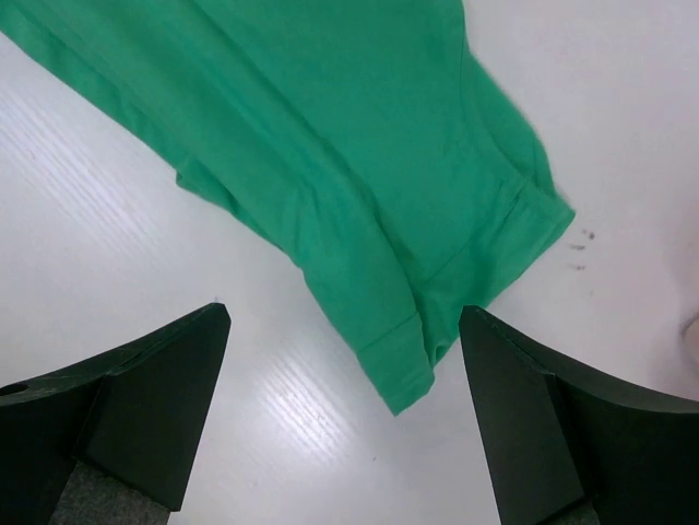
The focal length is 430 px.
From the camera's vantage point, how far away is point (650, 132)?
0.269 m

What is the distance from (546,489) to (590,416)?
0.081 ft

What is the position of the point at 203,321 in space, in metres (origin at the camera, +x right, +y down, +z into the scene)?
(-0.046, 0.018, 0.127)

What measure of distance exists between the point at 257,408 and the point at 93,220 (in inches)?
6.32

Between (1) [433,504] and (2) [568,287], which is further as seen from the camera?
(1) [433,504]

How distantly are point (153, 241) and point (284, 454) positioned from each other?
0.172 metres

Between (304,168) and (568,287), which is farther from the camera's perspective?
(568,287)

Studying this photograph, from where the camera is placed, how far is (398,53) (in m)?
0.241

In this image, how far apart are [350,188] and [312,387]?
13.9 cm

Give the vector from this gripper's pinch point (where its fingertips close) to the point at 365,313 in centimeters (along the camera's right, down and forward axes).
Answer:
(0.9, 1.2, 9.8)

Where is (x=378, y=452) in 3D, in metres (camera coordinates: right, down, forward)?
(0.014, 0.139, 0.308)

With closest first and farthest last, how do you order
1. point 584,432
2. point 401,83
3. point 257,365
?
point 584,432
point 401,83
point 257,365

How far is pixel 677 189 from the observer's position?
0.913ft

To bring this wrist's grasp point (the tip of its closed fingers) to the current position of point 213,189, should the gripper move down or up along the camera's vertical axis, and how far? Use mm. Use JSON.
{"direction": "up", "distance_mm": 59}

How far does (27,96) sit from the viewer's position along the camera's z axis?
24.3 cm

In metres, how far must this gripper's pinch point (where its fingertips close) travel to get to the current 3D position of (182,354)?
0.055

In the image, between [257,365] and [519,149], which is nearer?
[519,149]

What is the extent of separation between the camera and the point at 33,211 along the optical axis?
0.256 meters

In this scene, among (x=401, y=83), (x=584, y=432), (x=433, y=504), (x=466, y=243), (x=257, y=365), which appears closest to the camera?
(x=584, y=432)

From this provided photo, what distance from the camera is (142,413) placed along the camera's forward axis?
0.304 ft

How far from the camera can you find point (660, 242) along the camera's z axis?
0.286 m

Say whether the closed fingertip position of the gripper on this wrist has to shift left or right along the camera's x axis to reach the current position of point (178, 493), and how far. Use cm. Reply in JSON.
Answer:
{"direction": "left", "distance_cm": 4.2}

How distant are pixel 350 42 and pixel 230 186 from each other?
104 mm

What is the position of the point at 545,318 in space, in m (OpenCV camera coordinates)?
(0.128, 0.041, 0.293)

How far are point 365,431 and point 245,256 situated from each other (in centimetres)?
14.9

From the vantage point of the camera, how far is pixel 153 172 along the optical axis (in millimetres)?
257

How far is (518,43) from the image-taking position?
9.92 inches
